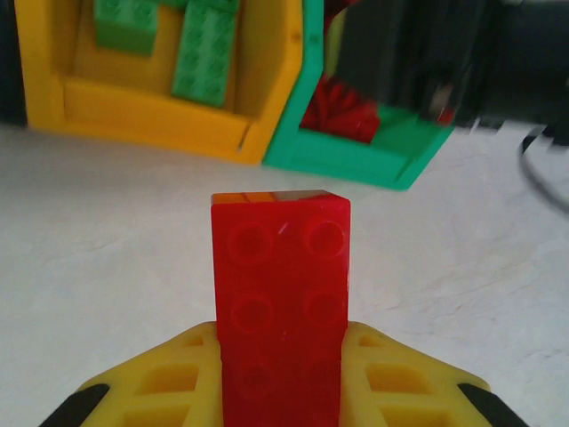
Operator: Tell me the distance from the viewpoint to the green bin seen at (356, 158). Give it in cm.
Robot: 23.9cm
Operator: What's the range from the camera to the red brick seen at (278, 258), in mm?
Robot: 79mm
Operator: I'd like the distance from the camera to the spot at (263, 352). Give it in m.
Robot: 0.081m
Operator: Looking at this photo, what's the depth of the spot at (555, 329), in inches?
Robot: 14.7in
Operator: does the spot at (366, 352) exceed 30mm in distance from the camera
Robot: yes
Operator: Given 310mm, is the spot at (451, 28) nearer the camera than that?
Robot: yes
